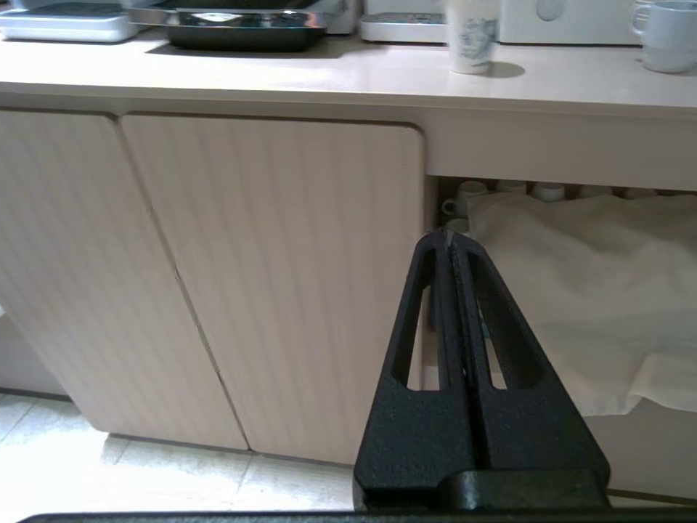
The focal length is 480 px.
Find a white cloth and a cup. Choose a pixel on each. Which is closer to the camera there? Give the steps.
White cloth: pixel (693, 298), depth: about 80.0 cm
Cup: pixel (483, 22), depth: about 57.9 cm
Comparison: 57.9 < 80.0
Closer: cup
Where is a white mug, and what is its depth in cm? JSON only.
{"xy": [473, 189], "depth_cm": 93.5}
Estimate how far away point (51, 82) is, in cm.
61.9
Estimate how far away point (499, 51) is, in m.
0.710
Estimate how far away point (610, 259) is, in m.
0.823
